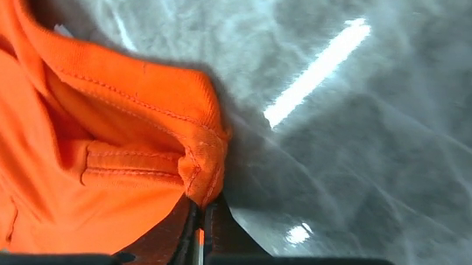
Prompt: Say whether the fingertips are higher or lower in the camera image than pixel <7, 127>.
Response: In the camera image, the fingertips appear lower than pixel <7, 127>.

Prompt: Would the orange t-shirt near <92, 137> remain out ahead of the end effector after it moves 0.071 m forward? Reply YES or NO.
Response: NO

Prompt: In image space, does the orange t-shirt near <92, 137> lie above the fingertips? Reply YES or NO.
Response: YES.

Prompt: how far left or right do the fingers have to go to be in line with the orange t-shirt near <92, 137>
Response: Best guess: 62 mm to the left.

